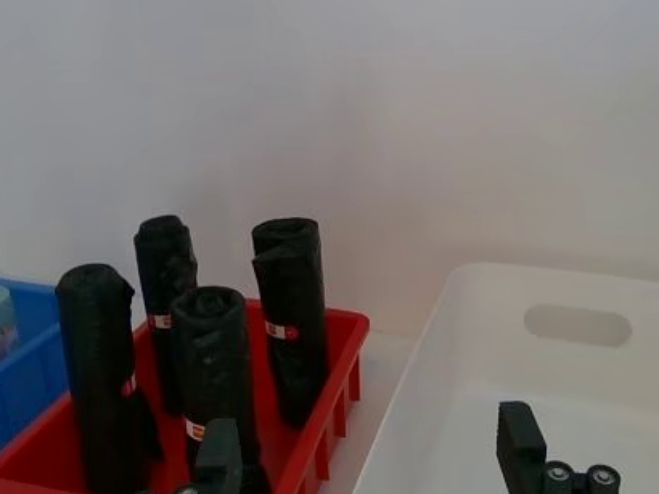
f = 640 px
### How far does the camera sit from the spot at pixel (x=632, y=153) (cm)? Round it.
48 centimetres.

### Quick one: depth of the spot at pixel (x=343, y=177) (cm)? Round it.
58 centimetres.

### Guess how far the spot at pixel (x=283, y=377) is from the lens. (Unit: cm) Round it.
47 centimetres.

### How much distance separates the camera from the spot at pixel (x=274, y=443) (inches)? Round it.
19 inches.

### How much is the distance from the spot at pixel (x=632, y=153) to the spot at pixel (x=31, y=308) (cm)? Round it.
53 centimetres.

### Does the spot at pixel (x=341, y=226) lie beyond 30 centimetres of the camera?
Yes.

